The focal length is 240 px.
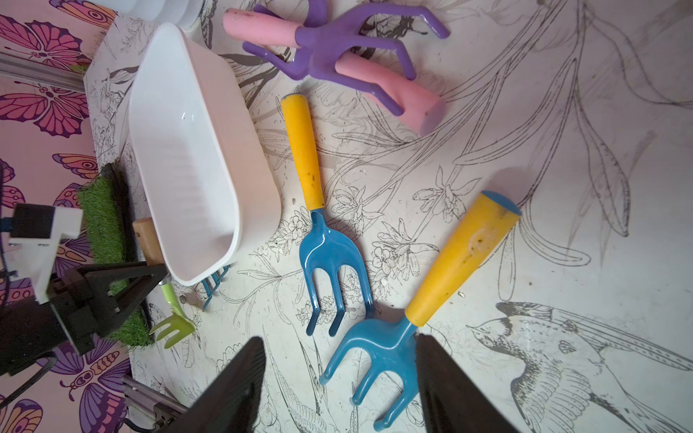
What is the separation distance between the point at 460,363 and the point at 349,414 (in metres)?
0.13

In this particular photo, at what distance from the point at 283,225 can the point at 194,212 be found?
146 millimetres

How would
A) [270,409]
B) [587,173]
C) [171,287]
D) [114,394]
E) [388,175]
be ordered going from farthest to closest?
[114,394]
[171,287]
[270,409]
[388,175]
[587,173]

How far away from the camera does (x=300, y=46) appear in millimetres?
210

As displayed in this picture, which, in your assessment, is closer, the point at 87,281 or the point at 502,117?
the point at 502,117

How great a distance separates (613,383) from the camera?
5.51 inches

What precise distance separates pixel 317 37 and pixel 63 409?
2.883 feet

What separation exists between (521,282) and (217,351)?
0.40m

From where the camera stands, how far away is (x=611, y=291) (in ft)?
0.45

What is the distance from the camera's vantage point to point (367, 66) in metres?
0.17

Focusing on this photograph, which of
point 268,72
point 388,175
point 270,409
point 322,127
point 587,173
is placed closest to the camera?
point 587,173

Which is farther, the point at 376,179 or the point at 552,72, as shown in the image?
the point at 376,179

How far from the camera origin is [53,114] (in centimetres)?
60.3

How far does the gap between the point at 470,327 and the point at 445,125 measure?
0.454 feet

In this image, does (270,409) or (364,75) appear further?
(270,409)

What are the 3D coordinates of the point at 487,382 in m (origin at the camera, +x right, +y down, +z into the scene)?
(0.106, 0.114, 0.175)

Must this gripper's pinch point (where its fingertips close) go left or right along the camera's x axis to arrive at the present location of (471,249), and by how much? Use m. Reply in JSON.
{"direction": "right", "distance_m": 0.081}

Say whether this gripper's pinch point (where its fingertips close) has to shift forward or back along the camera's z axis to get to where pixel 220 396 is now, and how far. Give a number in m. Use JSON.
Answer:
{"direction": "back", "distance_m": 0.030}

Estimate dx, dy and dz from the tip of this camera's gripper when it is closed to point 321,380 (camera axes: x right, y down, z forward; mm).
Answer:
(-19, 99, 137)

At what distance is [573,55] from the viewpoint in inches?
5.40

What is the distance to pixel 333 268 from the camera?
233 millimetres

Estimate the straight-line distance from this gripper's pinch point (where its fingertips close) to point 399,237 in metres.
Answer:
0.12

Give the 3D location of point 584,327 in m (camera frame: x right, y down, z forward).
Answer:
(0.145, 0.064, 0.145)

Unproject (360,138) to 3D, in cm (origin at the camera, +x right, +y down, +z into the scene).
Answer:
(1.7, -6.0, 21.3)

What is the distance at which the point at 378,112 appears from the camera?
201 mm

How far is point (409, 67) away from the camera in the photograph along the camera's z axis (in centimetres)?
16.7

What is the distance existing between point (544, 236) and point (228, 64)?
33.8cm
